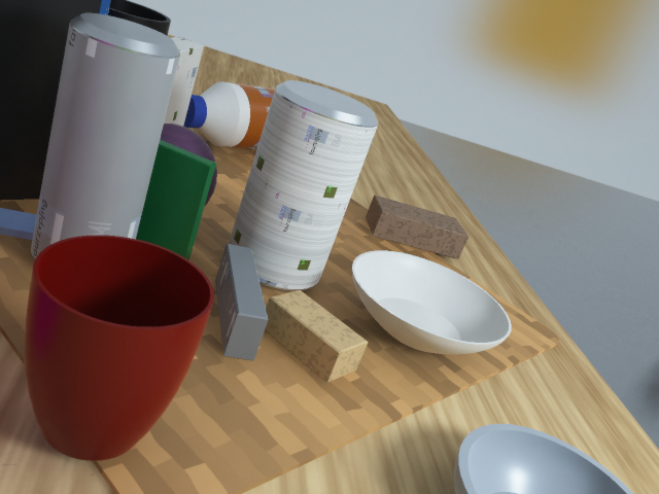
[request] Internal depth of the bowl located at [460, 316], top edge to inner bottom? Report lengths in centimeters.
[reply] Roughly 2.4 cm.
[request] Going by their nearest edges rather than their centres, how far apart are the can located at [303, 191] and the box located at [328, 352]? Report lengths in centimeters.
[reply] Roughly 2.6 cm.
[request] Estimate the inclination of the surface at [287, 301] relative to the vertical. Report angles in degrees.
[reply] Roughly 90°.
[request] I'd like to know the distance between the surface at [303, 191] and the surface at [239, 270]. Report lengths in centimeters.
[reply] Roughly 6.1 cm.
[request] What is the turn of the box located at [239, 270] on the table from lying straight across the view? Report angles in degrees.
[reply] Roughly 77°.
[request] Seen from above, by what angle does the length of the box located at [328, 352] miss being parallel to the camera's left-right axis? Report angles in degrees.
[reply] Roughly 41°.
